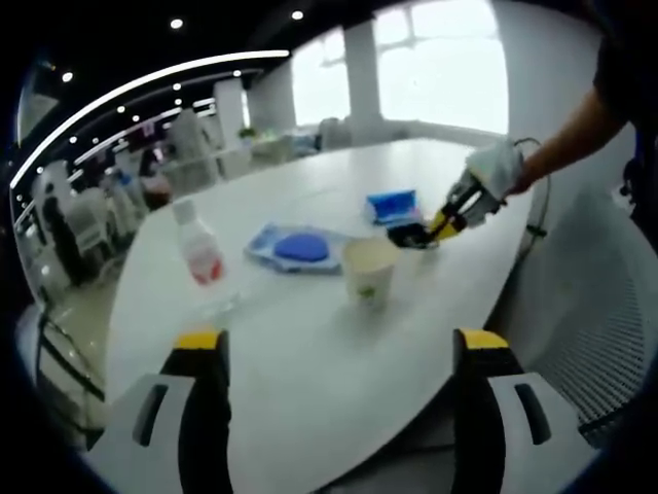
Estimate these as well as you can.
How far do you reckon point (267,238) is from the bright blue soft pack seen at (392,205) in millimeters? Format: JSON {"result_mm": 296}
How far do you reckon point (394,87) is from point (407,360) in millimeters? Format: JSON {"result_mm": 3084}
How far do you reckon point (318,365) is from point (492,90) in millimeters? Format: JSON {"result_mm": 2680}
